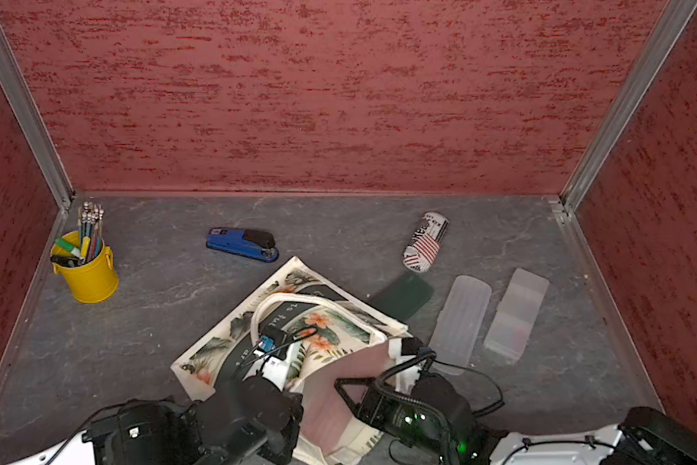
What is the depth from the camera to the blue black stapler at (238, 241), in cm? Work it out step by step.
Edge pixels: (205, 237), (272, 245)
Actual size ≈ 14.5 cm
Size in the image = √((272 - 205)² + (245 - 237)²) = 67 px
Focal length ≈ 530 px
Depth = focal length × actual size / size in the image = 530 × 14.5 / 67 = 114.7 cm
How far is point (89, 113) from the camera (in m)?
1.098
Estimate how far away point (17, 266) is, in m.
1.078
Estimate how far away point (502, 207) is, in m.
1.214
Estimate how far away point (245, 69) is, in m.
1.004
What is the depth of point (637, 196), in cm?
104.1
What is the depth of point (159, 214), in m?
1.200
